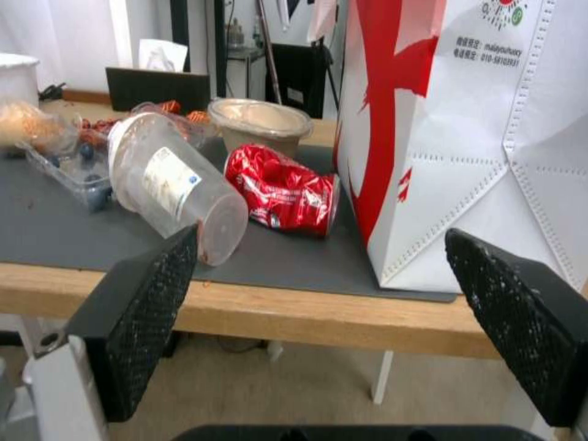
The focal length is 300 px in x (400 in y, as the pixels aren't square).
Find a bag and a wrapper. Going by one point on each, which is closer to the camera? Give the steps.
Bag: at (466, 141), depth: about 22.8 cm
Wrapper: at (282, 190), depth: about 33.3 cm
Comparison: 22.8 < 33.3
Closer: bag
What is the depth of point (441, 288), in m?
0.271
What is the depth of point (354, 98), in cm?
35.9
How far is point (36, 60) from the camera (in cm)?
56.0
